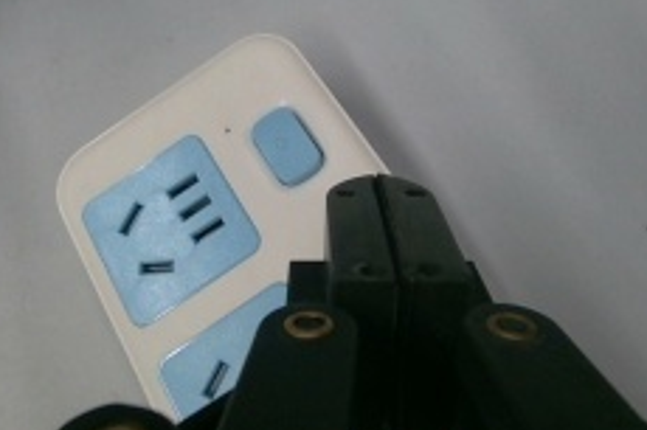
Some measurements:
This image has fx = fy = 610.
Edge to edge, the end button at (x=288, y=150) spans 12 mm.
